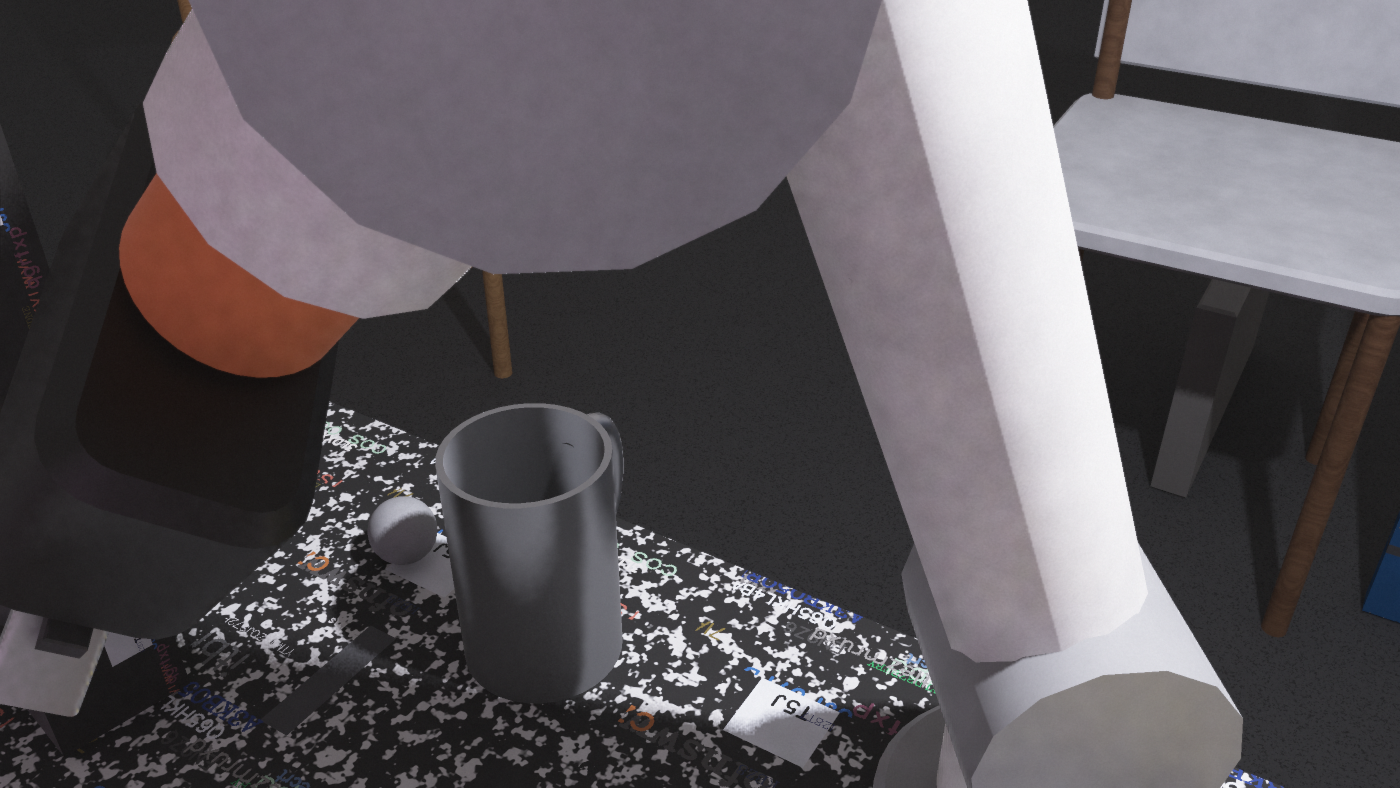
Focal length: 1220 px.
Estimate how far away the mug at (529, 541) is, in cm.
51.0
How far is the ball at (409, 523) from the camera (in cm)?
54.8
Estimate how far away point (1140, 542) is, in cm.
156.2
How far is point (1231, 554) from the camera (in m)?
1.542
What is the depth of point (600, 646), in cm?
51.1
